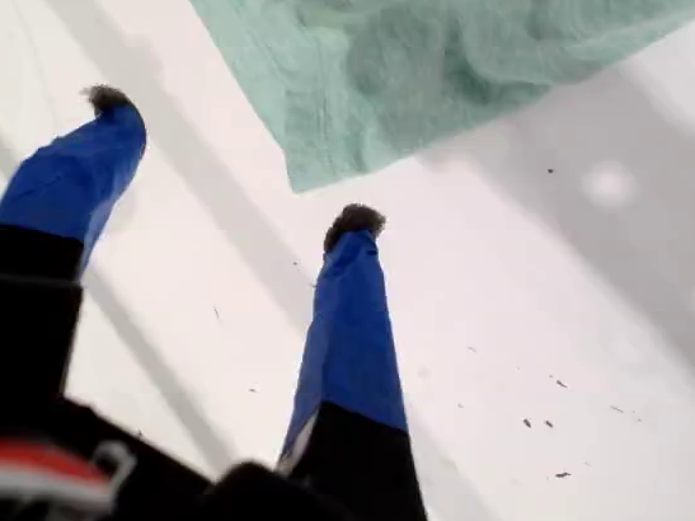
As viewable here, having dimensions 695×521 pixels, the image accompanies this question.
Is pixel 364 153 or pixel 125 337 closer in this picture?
pixel 364 153

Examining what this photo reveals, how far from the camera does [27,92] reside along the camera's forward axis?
1.193 feet

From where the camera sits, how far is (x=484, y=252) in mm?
232

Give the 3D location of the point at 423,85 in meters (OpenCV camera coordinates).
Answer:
(0.026, -0.060, 0.216)

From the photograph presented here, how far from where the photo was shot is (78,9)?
0.307m

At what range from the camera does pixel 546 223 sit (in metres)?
0.215

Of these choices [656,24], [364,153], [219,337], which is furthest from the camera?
[219,337]

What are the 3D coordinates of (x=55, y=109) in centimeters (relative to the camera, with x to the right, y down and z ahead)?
(-16.6, -8.6, 35.4)

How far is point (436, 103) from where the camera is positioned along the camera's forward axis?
21.5cm

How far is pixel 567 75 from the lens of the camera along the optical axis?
0.190 m

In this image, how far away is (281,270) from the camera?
295 millimetres

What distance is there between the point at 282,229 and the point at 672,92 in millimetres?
162

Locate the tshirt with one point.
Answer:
[460,55]

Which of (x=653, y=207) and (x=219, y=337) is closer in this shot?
(x=653, y=207)

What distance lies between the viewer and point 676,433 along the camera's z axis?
22.8 cm

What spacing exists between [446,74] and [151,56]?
0.487 feet

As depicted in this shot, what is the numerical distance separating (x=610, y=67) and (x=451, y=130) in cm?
5.2

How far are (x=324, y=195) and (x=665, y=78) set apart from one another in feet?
0.422
